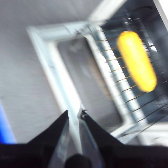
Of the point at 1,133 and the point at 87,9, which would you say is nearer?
the point at 1,133

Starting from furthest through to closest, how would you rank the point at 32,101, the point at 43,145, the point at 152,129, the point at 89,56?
the point at 89,56 → the point at 152,129 → the point at 32,101 → the point at 43,145

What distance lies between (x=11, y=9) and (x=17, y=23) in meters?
0.035

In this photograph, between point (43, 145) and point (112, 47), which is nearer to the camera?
point (43, 145)

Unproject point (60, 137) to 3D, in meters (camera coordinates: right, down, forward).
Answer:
(-0.013, 0.029, 0.086)

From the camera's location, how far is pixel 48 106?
1.097 ft

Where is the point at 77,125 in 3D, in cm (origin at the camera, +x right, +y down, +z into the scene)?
(-1.4, 9.3, 35.2)

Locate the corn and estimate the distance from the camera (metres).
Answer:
(136,64), 0.334 metres

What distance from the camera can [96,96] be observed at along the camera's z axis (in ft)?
1.300

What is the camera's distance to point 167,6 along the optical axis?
245mm

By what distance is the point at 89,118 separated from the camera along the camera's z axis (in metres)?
0.112

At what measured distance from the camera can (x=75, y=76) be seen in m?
0.384

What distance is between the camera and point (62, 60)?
0.379 meters

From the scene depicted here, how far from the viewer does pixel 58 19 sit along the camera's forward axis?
0.408 metres

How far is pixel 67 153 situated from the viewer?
0.326 meters

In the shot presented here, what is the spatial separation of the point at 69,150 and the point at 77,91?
0.131m

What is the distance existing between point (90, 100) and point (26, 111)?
151mm

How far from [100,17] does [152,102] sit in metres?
0.229
